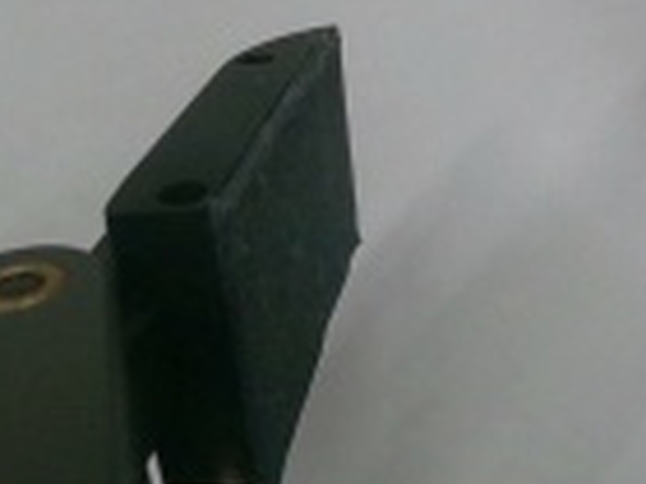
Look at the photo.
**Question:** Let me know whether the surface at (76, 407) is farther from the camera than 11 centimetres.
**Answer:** No

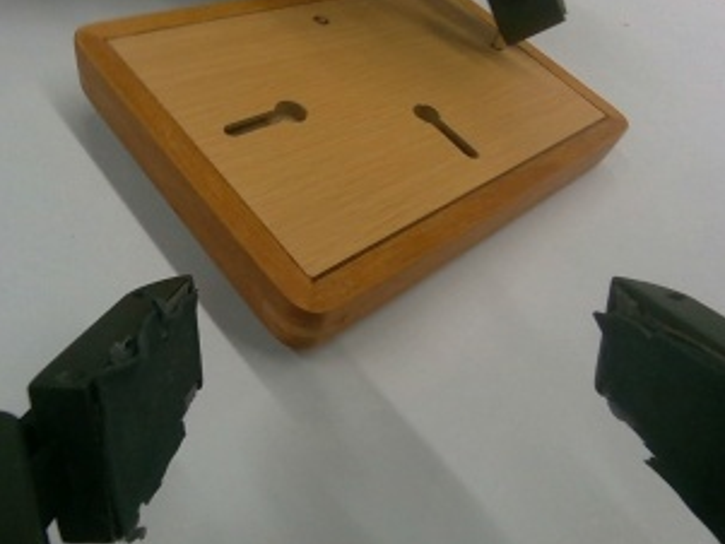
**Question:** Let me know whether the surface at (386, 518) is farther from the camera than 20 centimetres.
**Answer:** No

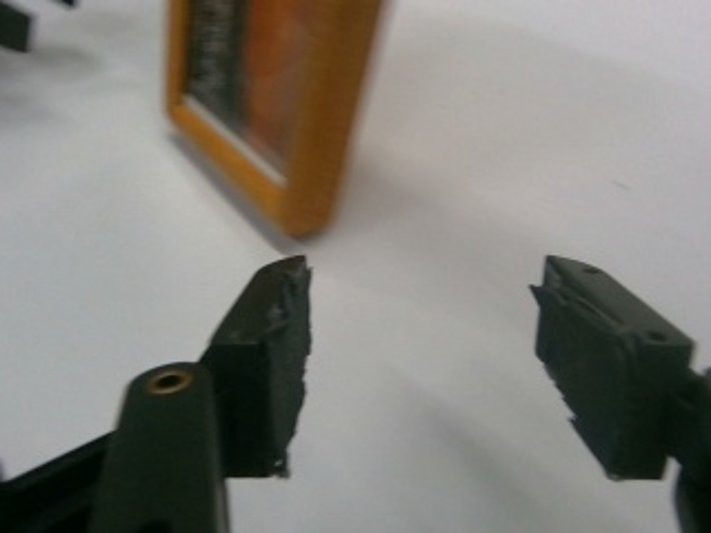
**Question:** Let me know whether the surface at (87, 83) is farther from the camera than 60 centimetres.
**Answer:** No

